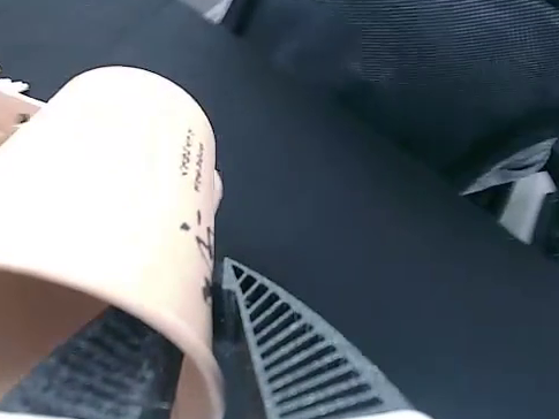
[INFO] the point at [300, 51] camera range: 0.554 meters.
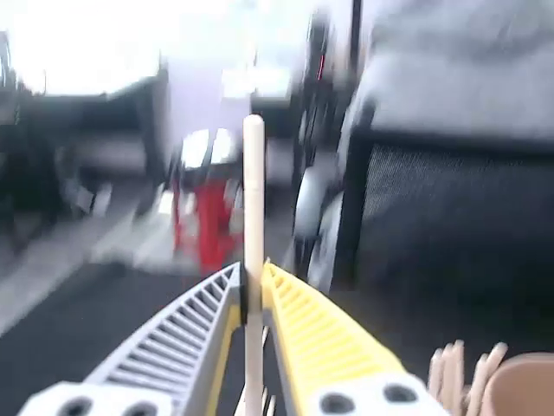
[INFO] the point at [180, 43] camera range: 2.032 meters.
